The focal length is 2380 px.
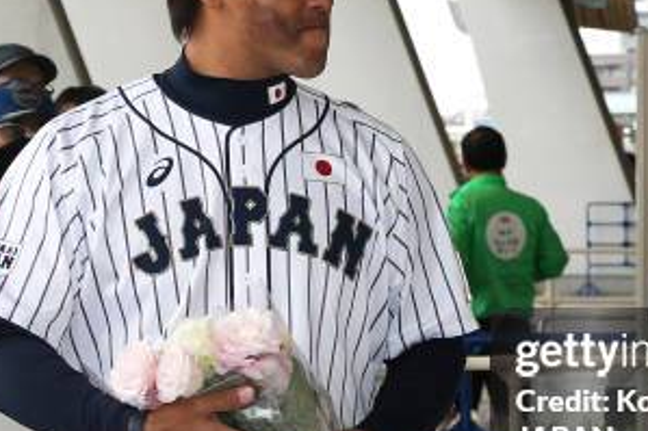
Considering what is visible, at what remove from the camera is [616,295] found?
75.9 ft

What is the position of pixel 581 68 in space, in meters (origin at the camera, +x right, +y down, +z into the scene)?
(3.26, -1.87, 30.03)

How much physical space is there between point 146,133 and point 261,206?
171 millimetres

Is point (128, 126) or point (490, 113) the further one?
point (490, 113)

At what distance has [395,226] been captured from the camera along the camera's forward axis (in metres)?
2.92

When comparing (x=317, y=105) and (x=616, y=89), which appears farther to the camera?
(x=616, y=89)

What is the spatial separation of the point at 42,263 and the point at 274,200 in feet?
0.93

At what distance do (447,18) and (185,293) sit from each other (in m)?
30.3

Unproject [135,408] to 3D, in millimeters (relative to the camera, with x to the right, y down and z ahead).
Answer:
(-212, 217, 2678)

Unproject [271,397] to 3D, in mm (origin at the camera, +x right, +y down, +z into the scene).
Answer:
(-57, 201, 2623)

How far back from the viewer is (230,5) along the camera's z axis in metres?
2.88

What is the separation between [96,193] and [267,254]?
218 millimetres

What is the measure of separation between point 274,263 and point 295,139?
169 mm

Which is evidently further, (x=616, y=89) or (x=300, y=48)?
(x=616, y=89)

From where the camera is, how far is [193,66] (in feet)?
9.52

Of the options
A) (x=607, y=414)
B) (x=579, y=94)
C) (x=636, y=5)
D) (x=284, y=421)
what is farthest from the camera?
(x=636, y=5)

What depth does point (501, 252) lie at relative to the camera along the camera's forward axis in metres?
11.0

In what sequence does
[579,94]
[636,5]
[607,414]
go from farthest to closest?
[636,5] → [579,94] → [607,414]

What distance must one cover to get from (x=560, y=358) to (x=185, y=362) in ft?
4.83

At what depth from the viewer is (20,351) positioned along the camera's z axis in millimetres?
2793

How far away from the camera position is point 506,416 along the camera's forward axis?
393 cm

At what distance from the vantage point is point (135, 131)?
2860mm

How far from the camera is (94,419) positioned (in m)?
2.69
